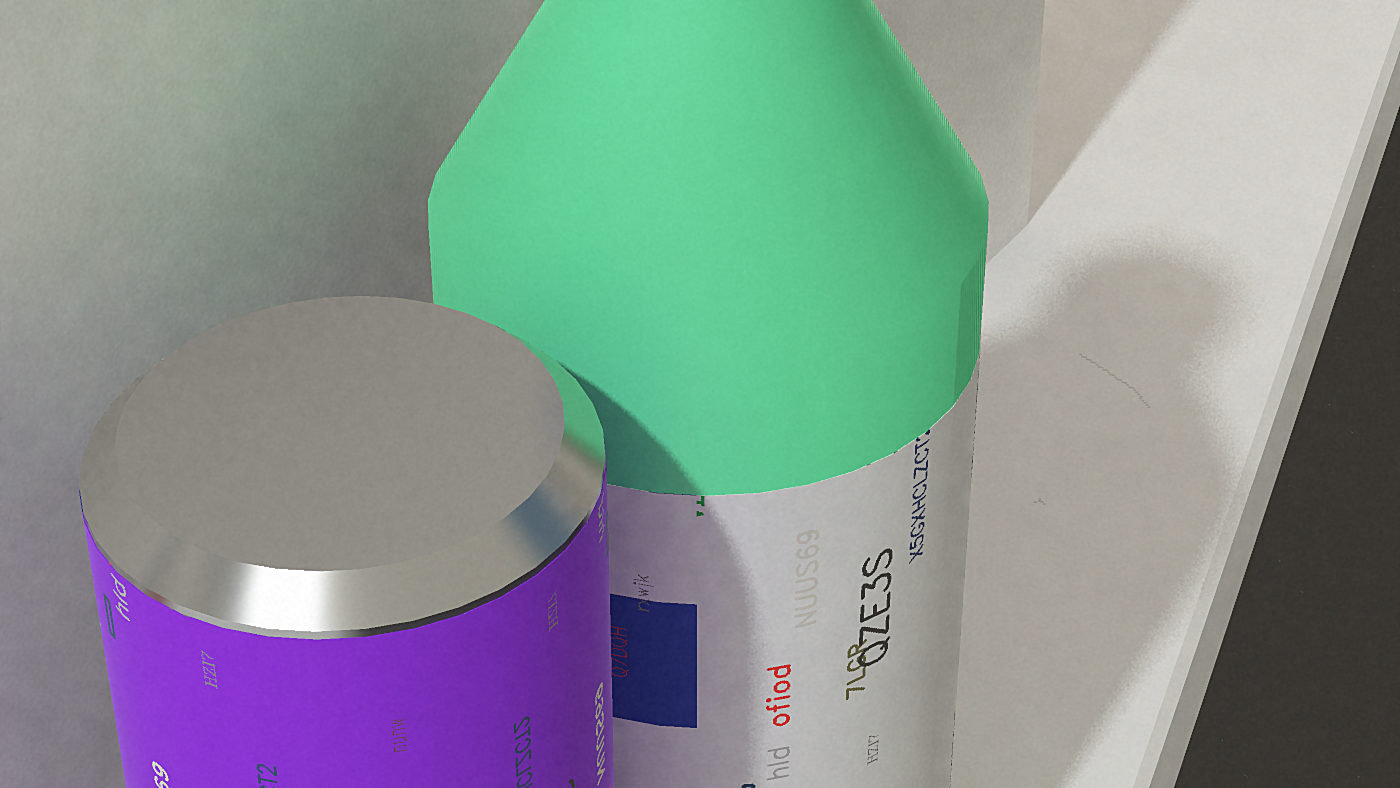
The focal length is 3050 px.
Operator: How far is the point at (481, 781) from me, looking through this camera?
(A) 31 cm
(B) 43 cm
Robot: A
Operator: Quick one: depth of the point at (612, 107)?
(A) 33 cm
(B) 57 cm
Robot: A
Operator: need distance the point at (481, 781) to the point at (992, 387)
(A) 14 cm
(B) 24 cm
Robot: B
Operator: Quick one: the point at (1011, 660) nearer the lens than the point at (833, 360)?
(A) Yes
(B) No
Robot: B
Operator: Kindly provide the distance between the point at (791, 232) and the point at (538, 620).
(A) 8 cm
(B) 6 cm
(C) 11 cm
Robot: B
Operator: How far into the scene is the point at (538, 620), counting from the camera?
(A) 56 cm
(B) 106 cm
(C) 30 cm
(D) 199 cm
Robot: C
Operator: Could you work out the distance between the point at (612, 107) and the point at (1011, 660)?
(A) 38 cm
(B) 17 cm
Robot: B
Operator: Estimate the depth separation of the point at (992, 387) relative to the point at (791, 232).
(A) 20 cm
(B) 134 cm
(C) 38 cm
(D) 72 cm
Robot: A
